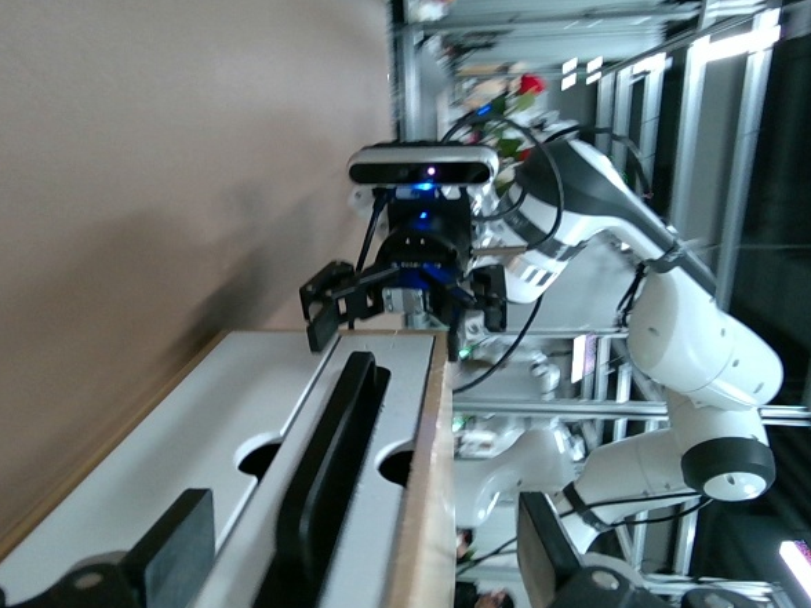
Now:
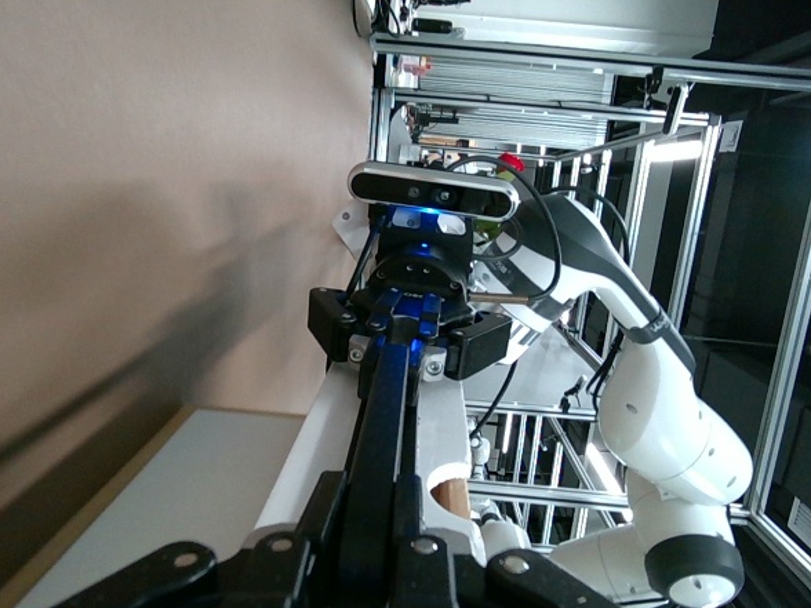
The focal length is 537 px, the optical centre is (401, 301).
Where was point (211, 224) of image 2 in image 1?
[226, 176]
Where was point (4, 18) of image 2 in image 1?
[27, 31]
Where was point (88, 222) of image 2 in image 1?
[117, 182]
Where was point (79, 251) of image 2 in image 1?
[113, 206]
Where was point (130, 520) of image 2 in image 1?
[181, 409]
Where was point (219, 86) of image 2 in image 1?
[216, 53]
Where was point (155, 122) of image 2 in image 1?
[160, 94]
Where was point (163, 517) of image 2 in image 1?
[205, 405]
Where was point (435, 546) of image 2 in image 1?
on the gripper
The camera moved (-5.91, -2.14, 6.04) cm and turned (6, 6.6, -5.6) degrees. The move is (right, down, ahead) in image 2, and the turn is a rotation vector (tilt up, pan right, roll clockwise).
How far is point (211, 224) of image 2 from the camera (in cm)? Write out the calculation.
Same point in image 1: (226, 176)
Lens distortion: small
Corrected for the turn = (226, 176) rotated by (-6, -6.6, 5.6) degrees = (170, 210)
Parallax in x = 170 - 211 = -41 px
Pixels from centre = 170 - 401 = -231 px
Depth = (focal length · move right - pixels from centre · move ahead) / parallax = (537 · (-5.91) - (-231) · 6.04) / (-41) = (-3173.67 - (-1395.24)) / (-41) = -1778.43 / (-41) = 43.4 cm
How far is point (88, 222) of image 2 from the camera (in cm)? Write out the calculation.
Same point in image 1: (117, 182)
Lens distortion: small
Corrected for the turn = (117, 182) rotated by (-6, -6.6, 5.6) degrees = (51, 202)
Parallax in x = 51 - 88 = -37 px
Pixels from centre = 51 - 401 = -350 px
Depth = (focal length · move right - pixels from centre · move ahead) / parallax = (537 · (-5.91) - (-350) · 6.04) / (-37) = (-3173.67 - (-2114)) / (-37) = -1059.67 / (-37) = 28.6 cm
